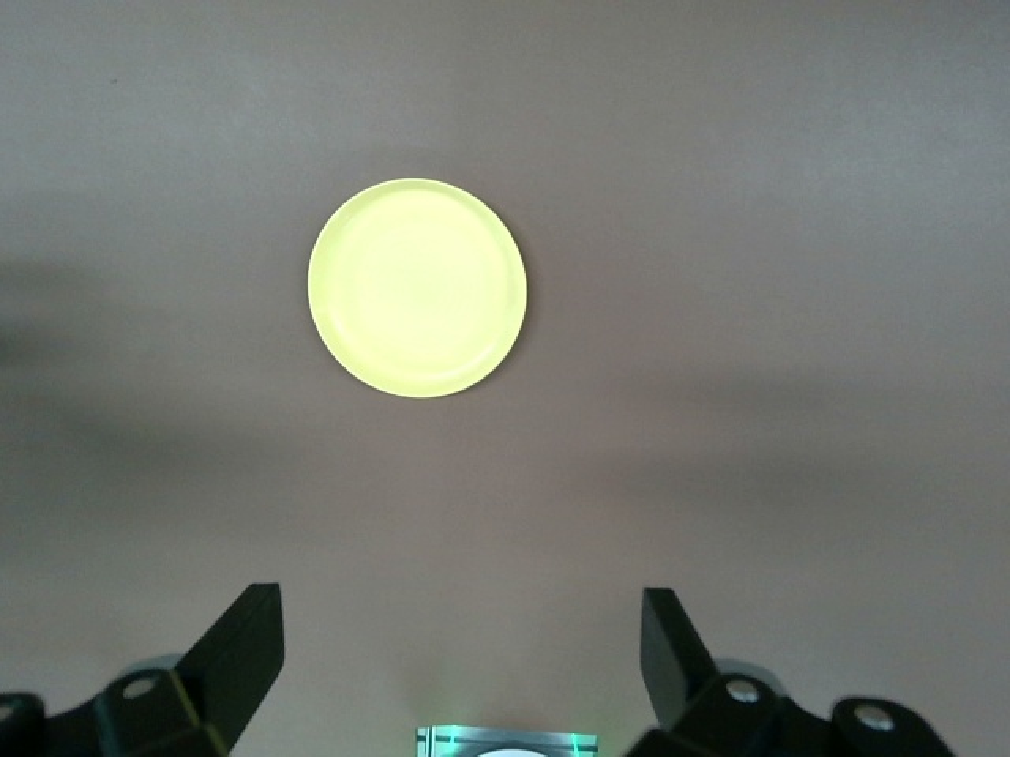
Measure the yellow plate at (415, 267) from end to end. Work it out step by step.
True size ≈ 18.5 cm
Opposite edges: (417, 178), (417, 396)
Size in the image = 396 − 178 = 218 px
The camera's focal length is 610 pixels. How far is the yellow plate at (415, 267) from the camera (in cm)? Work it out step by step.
Distance from the camera = focal length × true size / size in the image = 610 × 18.5 / 218 = 51.8 cm
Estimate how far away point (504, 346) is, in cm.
53.0
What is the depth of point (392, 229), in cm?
52.0
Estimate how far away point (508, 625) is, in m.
0.610
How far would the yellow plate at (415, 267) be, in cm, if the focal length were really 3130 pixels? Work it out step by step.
Distance from the camera = focal length × true size / size in the image = 3130 × 18.5 / 218 = 265.6 cm
